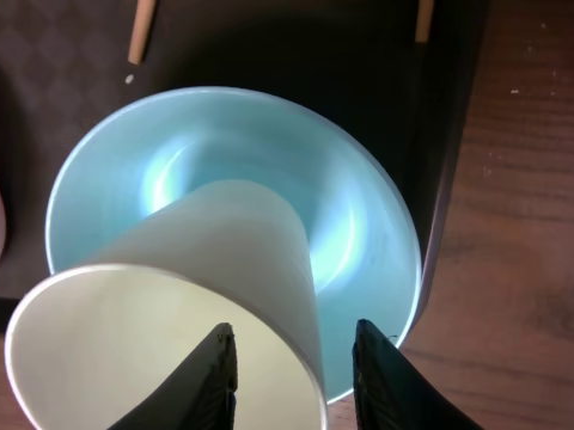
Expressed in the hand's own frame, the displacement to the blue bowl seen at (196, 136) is 3.4cm to the left, 3.7cm up and 7.1cm forward.
